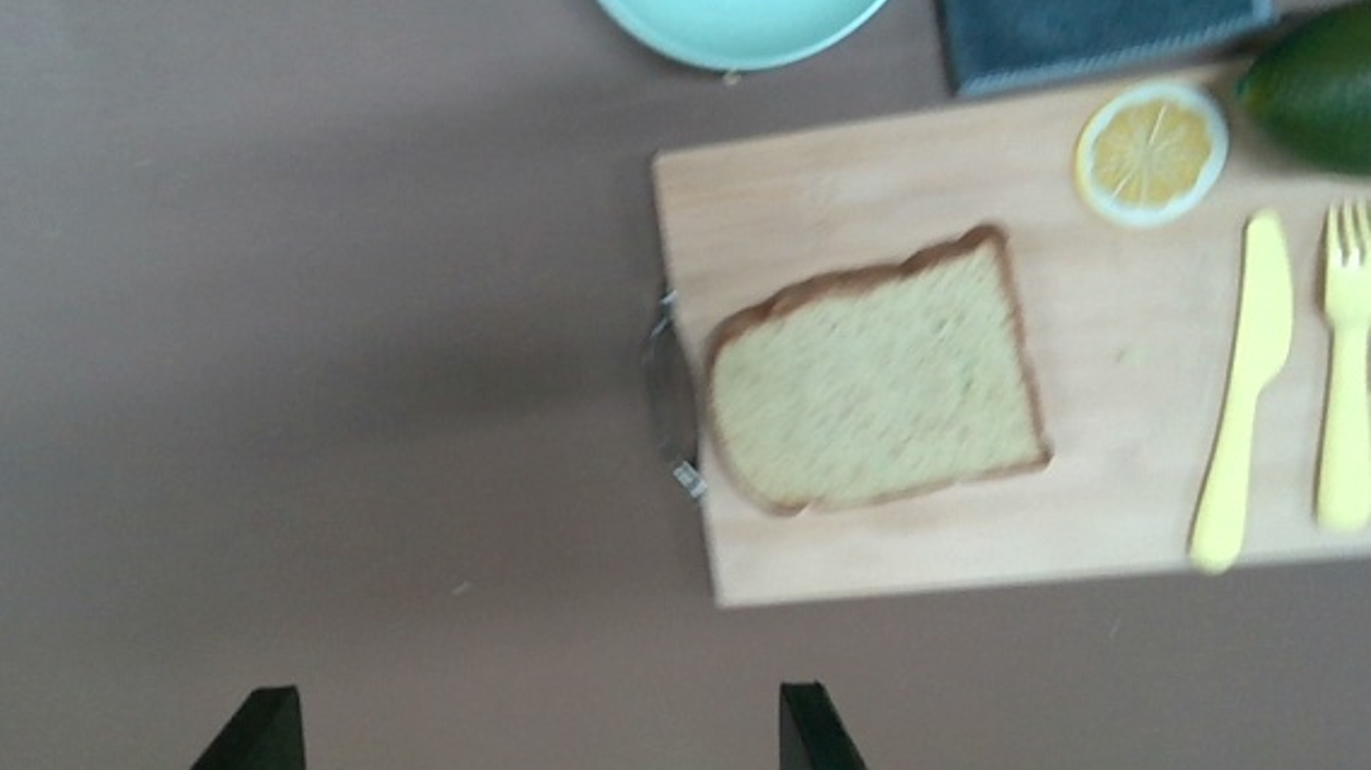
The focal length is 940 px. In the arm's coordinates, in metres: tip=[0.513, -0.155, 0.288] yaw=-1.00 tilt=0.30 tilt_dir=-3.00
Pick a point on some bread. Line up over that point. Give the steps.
Bread: at (874, 382)
Going straight down, the gripper lands at: (652, 260)
Gap right in the image ≈ 0.102 m
Gap up in the image ≈ -0.047 m
Image right, in the arm's axes = (cos(yaw), sin(yaw)) = (cos(-1.00), sin(-1.00)) = (0.540, -0.841)
Image up, in the arm's axes = (-sin(yaw), cos(yaw)) = (0.841, 0.540)
Move = gap right × image right + gap up × image up = 0.102 × (0.540, -0.841) + (-0.047) × (0.841, 0.540) = (0.016, -0.111) m
Target = tip + move = (0.513, -0.155) + (0.016, -0.111) = (0.529, -0.266) m
Distance to move = √(0.016² + (-0.111)²) = 0.112 m
Lined up before moving (within 0.02 m)? 0.112 ≥ 0.02, so no
